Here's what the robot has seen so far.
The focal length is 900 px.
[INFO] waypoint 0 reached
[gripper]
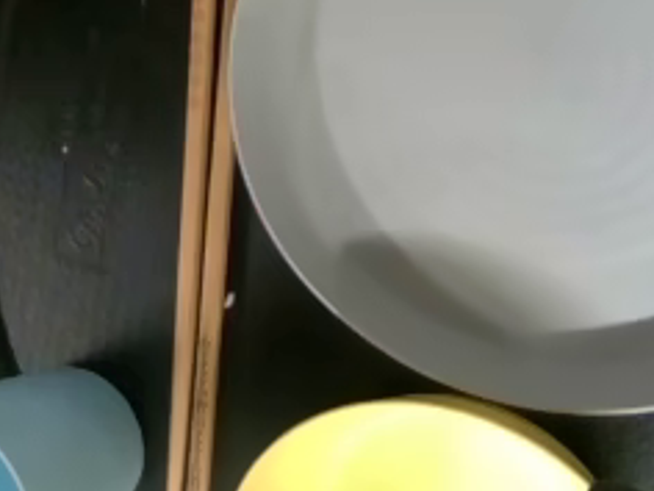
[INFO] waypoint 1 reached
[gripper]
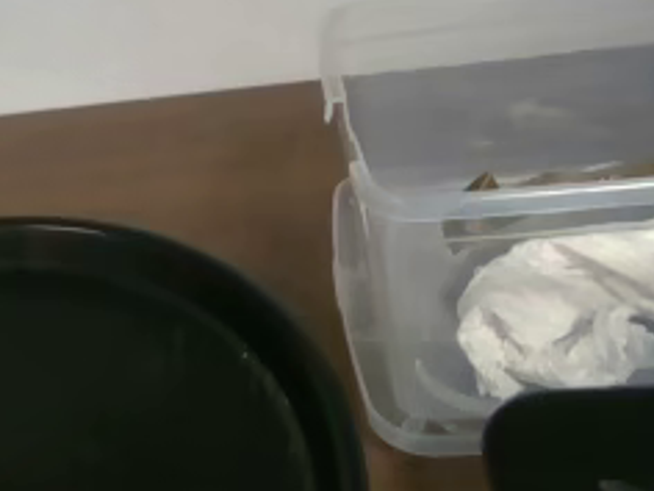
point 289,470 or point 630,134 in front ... point 289,470
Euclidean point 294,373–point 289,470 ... 0.041 m
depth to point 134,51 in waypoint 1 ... 0.598 m
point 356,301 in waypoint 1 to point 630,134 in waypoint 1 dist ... 0.190 m
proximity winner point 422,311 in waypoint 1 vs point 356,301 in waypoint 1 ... point 422,311 in waypoint 1
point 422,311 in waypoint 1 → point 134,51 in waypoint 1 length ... 0.369 m
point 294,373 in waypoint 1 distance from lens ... 0.352 m
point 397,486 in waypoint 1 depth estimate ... 0.324 m
